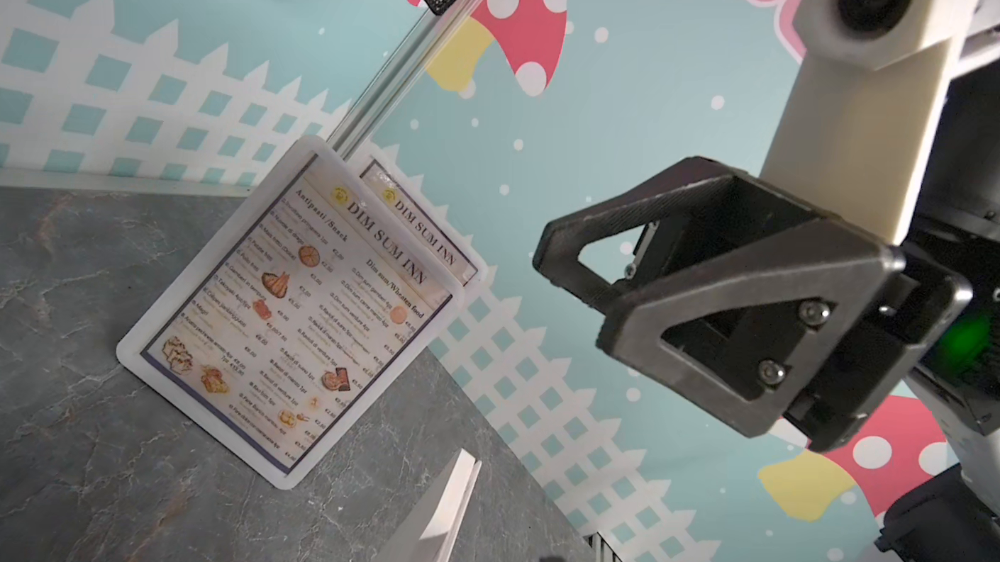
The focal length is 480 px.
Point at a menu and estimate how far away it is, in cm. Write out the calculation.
Location: (319, 297)
Edges: (215, 415), (386, 222)
Size in the image = sqrt((386 - 215)^2 + (415 - 222)^2) = 258 px
Real size ≈ 19.9 cm
Distance = focal length * real size / size in the image = 480 * 19.9 / 258 = 37.0 cm
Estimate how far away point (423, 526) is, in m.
0.191
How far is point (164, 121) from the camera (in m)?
0.505
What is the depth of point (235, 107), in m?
0.567
